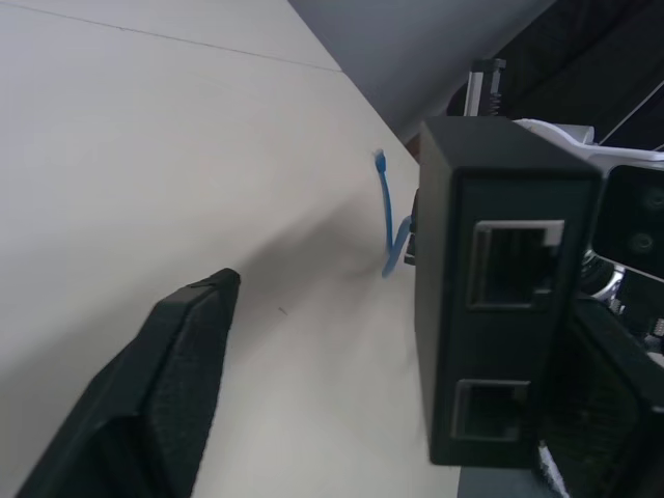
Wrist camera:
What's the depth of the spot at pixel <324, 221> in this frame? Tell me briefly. Looking through the camera, the spot at pixel <324, 221> is about 34.2 centimeters away.
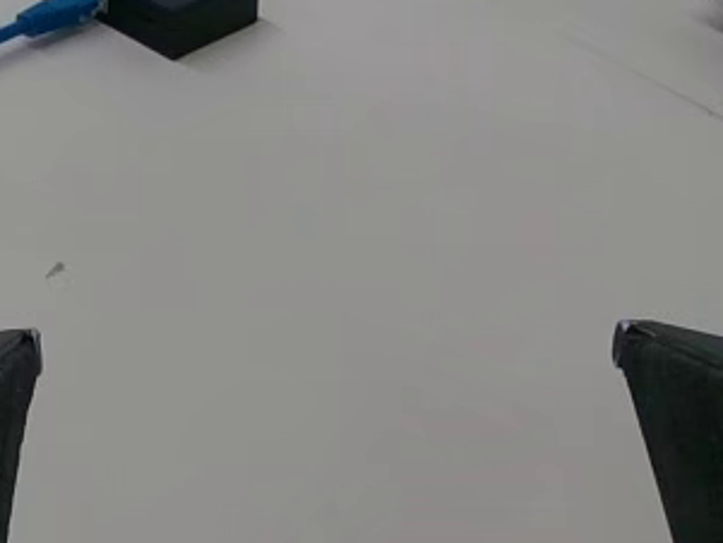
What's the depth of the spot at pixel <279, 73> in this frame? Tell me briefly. Looking through the camera, the spot at pixel <279, 73> is about 32.0 centimeters away.
